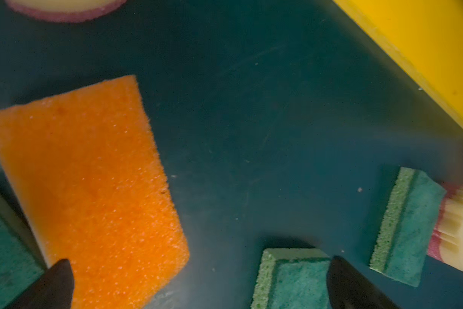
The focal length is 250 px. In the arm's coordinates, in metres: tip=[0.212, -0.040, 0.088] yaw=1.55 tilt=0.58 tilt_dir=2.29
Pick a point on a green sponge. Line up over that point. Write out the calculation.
Green sponge: pixel (417, 194)
Going straight down, the gripper lands at: (153, 215)
Offset right in the picture ≈ 0.301 m
Offset up in the picture ≈ -0.035 m (as if seen from straight overhead; perspective puts the point's pixel above the landing spot)
Picture right, in the arm's axes = (cos(yaw), sin(yaw)) = (cos(1.55), sin(1.55)) = (0.021, 1.000)
Picture up, in the arm's axes = (-sin(yaw), cos(yaw)) = (-1.000, 0.021)
Move = offset right × picture right + offset up × picture up = 0.301 × (0.021, 1.000) + (-0.035) × (-1.000, 0.021) = (0.041, 0.300) m
Goal = tip + move = (0.212, -0.040) + (0.041, 0.300) = (0.253, 0.260) m
Length of the move = √(0.041² + 0.300²) = 0.303 m
Lined up already (within 0.02 m)? 0.303 ≥ 0.02, so no
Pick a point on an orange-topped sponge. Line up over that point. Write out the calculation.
Orange-topped sponge: pixel (74, 145)
Going straight down, the gripper lands at: (153, 215)
Offset right in the picture ≈ -0.038 m
Offset up in the picture ≈ 0.039 m
Picture right, in the arm's axes = (cos(yaw), sin(yaw)) = (cos(1.55), sin(1.55)) = (0.021, 1.000)
Picture up, in the arm's axes = (-sin(yaw), cos(yaw)) = (-1.000, 0.021)
Move = offset right × picture right + offset up × picture up = -0.038 × (0.021, 1.000) + 0.039 × (-1.000, 0.021) = (-0.040, -0.037) m
Goal = tip + move = (0.212, -0.040) + (-0.040, -0.037) = (0.172, -0.077) m
Length of the move = √((-0.040)² + (-0.037)²) = 0.054 m
Lined up already (within 0.02 m)? 0.054 ≥ 0.02, so no
